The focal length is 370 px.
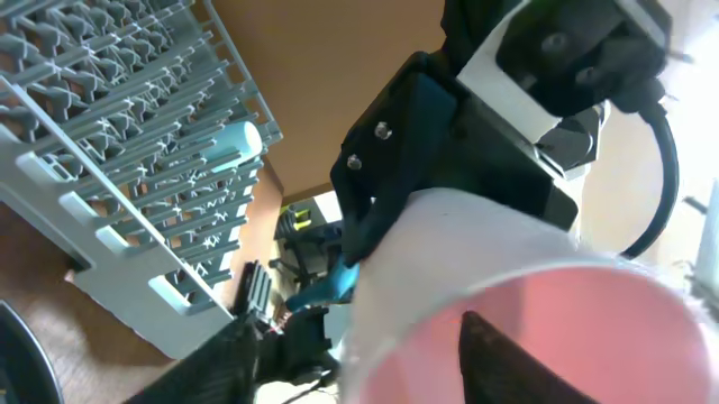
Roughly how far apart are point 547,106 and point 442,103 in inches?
2.24

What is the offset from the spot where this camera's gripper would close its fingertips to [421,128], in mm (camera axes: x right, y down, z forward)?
(24, -61, 40)

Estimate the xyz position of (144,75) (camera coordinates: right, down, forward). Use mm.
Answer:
(-266, -157, 445)

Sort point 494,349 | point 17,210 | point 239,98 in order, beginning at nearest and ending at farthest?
point 494,349 < point 17,210 < point 239,98

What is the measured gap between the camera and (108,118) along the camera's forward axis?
44.2 centimetres

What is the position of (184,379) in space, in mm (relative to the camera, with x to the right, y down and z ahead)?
(-30, 30, 61)

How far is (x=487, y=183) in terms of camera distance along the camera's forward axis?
175mm

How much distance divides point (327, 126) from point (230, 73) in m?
0.249

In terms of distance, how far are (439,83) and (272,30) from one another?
0.698 meters

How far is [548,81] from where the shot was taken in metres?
0.153

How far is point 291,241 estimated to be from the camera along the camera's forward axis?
3.021m

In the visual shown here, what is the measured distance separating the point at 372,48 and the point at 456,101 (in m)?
0.679

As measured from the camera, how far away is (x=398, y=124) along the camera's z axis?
0.472 ft

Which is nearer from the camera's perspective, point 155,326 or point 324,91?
point 155,326

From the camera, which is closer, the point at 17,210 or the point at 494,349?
the point at 494,349

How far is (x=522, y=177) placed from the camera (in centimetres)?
17.1

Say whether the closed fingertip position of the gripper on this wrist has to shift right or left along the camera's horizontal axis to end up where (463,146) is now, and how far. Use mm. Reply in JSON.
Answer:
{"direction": "right", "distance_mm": 48}

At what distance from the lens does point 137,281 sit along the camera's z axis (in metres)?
0.354

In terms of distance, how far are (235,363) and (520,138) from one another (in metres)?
0.152

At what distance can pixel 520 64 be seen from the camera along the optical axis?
15.4 cm

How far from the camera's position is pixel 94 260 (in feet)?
1.092

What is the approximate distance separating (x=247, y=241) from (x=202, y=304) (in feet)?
1.027

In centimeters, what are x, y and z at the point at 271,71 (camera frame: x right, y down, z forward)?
(-19.3, -28.7, 79.1)

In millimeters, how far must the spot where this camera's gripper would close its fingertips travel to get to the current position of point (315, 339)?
416

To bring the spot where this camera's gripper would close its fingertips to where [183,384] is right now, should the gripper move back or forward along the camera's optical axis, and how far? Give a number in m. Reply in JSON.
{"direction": "back", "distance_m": 0.035}

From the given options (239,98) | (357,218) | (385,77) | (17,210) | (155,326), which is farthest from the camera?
(385,77)
